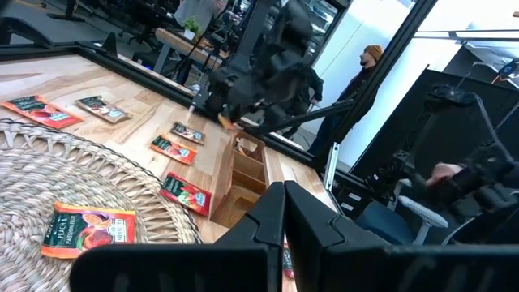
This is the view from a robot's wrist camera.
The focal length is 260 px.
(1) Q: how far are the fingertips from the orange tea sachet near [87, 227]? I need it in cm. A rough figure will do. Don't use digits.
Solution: Twenty-three centimetres.
